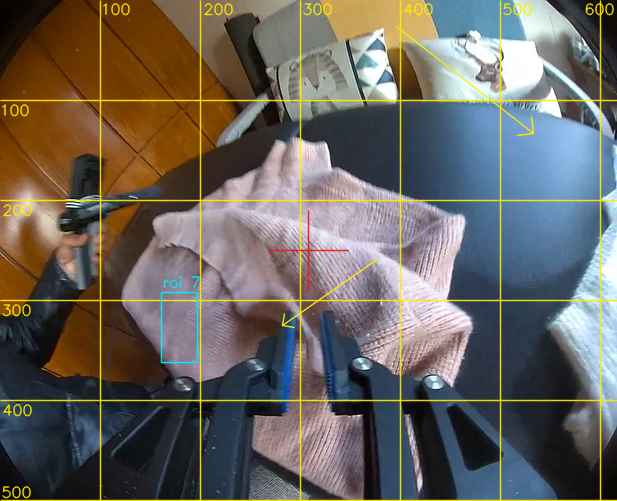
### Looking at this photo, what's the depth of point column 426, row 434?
5.1 cm

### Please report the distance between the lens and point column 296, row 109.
79.5 cm

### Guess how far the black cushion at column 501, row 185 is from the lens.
18.0 cm

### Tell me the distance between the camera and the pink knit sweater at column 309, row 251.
17.1 cm

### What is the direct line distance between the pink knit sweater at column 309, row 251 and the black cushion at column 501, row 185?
22.3 cm

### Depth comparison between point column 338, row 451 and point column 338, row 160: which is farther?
Point column 338, row 160

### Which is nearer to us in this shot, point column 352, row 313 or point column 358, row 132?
Point column 352, row 313

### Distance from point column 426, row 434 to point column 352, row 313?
9.1 cm

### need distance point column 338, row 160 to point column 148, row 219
67.1 cm

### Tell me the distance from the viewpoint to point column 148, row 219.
66.7 cm

